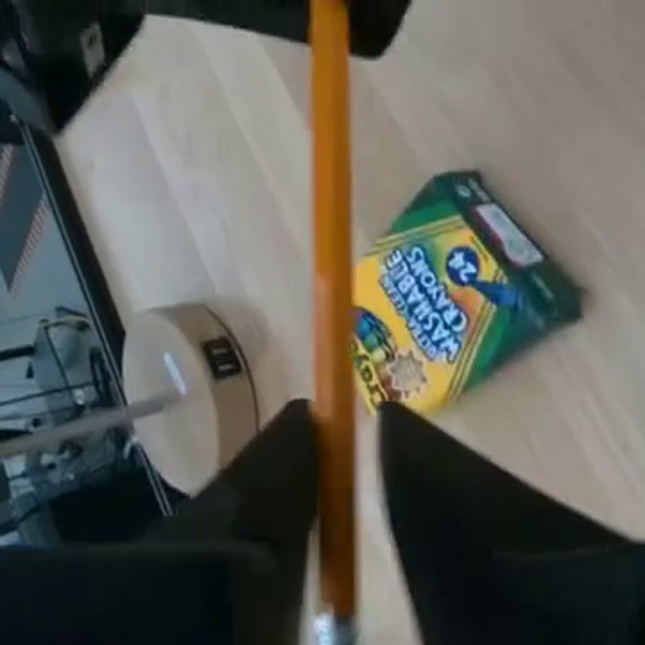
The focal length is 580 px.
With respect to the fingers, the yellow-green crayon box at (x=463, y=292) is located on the right.
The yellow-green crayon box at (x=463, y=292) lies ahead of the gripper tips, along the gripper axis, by 12cm.
